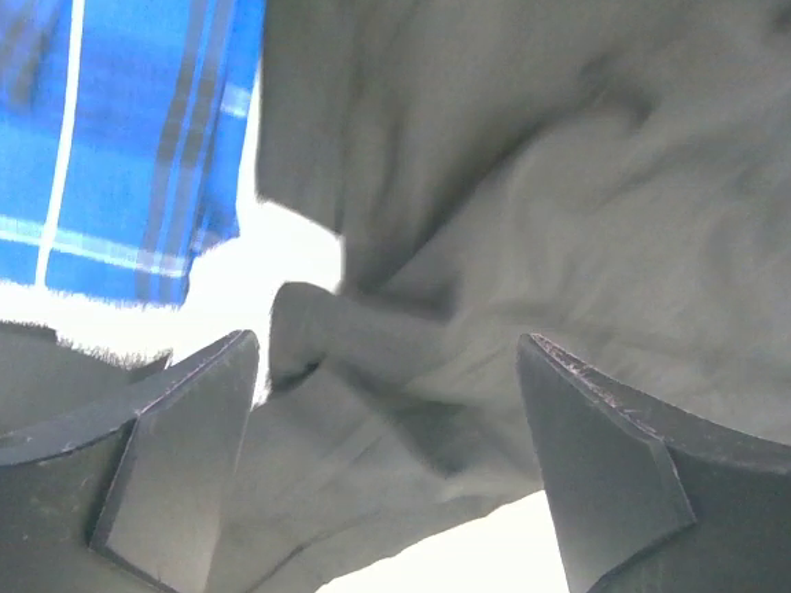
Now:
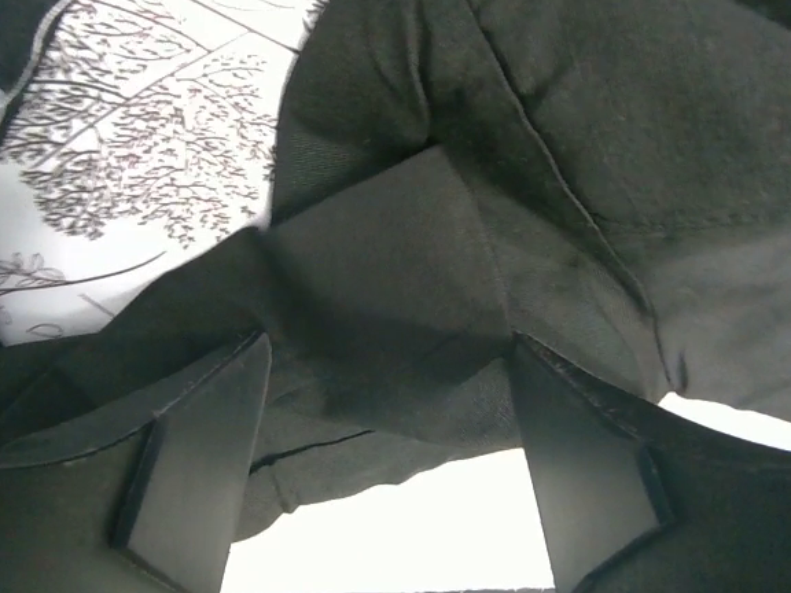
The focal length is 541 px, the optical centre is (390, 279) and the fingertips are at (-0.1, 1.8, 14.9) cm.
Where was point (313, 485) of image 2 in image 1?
[328, 566]
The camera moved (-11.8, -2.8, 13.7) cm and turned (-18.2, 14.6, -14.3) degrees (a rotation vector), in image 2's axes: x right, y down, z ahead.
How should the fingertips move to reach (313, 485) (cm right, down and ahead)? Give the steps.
Same point in image 1: (328, 566)
Lens distortion: small
With the camera's turn undone = (328, 566) rotated by (18.2, -14.6, 14.3) degrees = (148, 346)
Shift in x = 148 - 313 = -165 px
Pixels from centre = 148 - 390 = -242 px
Depth = (focal length * move right - pixels from centre * move ahead) / shift = (541 * (-11.8) - (-242) * 13.7) / (-165) = (-6383.8 - (-3315.4)) / (-165) = -3068.4 / (-165) = 18.6 cm
Right of the camera = (x - centre x) * depth / focal length = (313 - 390) * 18.6 / 541 = -2.6 cm
Down from the camera = (y - centre y) * depth / focal length = (485 - 279) * 18.6 / 541 = 7.1 cm
Offset = (right, down, depth) - fingertips = (-2.6, 7.1, 18.6) - (-0.1, 1.8, 14.9) = (-2.5, 5.3, 3.7) cm
If I closed now, would that point be between the fingertips? no
